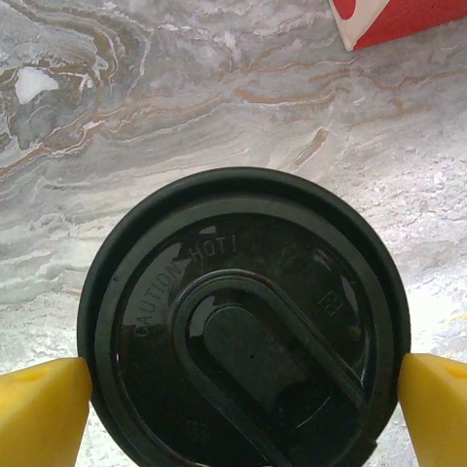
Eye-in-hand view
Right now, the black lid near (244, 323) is 1.5 cm from the gripper tips.
